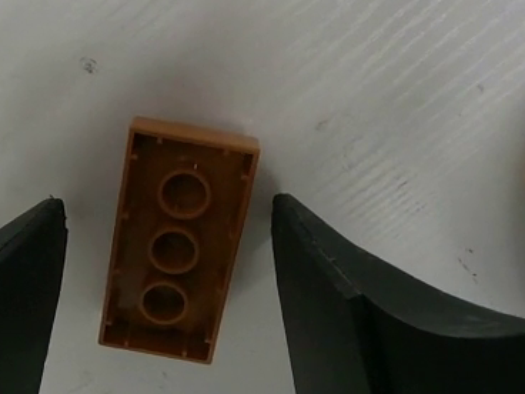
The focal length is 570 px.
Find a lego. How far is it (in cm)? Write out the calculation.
Pixel: (187, 174)
Opposite edges: (116, 229), (235, 251)
Apparent size = √((235 − 116)² + (251 − 229)²) = 121 px
Actual size ≈ 3.1 cm
Distance = focal length × actual size ÷ apparent size = 570 × 3.1 ÷ 121 = 14.6 cm
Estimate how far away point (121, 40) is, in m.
0.142
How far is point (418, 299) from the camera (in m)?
0.079
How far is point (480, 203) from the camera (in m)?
0.150
